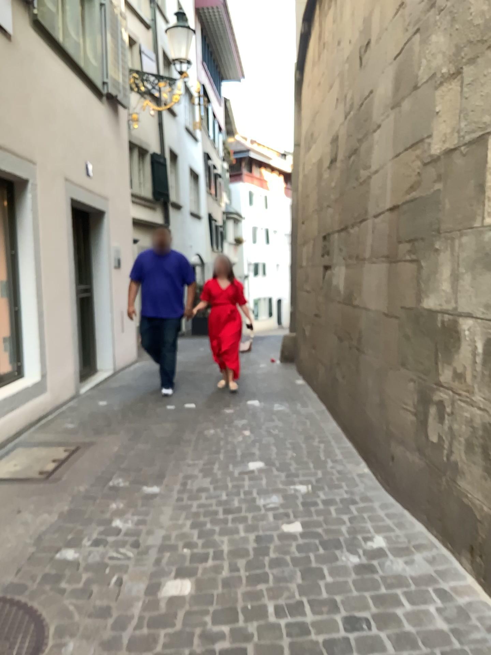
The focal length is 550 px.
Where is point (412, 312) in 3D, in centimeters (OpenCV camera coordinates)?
(85, -4, 279)

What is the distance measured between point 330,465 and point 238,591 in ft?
4.85

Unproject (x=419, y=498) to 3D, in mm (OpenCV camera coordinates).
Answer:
(843, 860, 2656)

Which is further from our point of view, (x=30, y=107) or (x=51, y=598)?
(x=30, y=107)

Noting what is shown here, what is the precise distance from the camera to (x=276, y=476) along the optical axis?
3.38 meters

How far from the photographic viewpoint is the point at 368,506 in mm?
2854

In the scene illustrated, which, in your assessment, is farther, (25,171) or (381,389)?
(25,171)

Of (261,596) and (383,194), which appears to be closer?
(261,596)

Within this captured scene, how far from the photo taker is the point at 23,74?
4.55m

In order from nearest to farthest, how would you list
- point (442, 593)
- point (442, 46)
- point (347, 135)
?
point (442, 593) < point (442, 46) < point (347, 135)

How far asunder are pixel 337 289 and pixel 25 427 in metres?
2.81

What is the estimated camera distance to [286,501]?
298 centimetres

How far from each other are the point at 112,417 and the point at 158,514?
2121 millimetres

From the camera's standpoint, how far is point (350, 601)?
2062 mm

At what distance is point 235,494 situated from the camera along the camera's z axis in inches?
123

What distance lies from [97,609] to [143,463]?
5.27ft

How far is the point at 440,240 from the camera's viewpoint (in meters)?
2.44

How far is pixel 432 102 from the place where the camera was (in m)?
2.54

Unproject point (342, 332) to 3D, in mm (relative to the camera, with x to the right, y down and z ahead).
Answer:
(783, 98, 4395)

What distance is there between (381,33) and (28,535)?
11.6 feet

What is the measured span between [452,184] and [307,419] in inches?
113

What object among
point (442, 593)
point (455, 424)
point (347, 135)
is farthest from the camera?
point (347, 135)

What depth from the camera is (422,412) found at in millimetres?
2664
